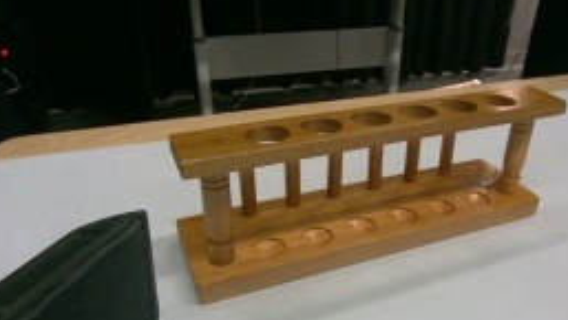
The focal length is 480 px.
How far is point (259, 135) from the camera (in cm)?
24.8
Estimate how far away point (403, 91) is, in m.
2.408
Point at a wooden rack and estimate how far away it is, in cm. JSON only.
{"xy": [257, 243], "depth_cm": 28.4}
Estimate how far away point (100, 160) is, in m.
0.391
